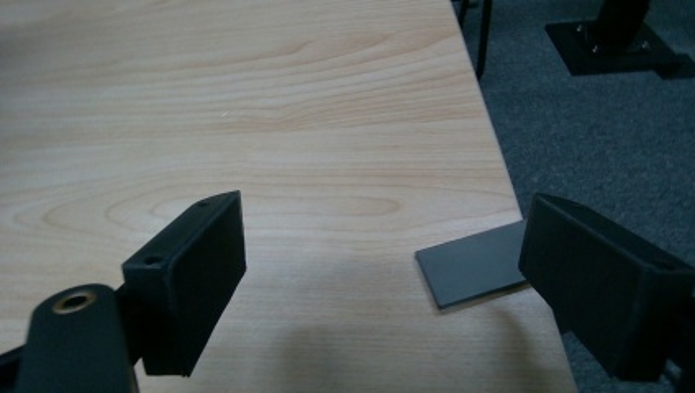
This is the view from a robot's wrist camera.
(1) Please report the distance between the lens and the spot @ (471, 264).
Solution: Roughly 11.8 cm.
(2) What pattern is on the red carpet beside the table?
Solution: The carpet is blue-grey, not red, and looks plain
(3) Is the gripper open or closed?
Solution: The gripper is open, with a wide gap between its two fingers.
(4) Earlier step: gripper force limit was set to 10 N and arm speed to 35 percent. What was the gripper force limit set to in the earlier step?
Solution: The gripper force limit was set to 10 N.
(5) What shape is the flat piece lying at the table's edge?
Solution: Rectangular
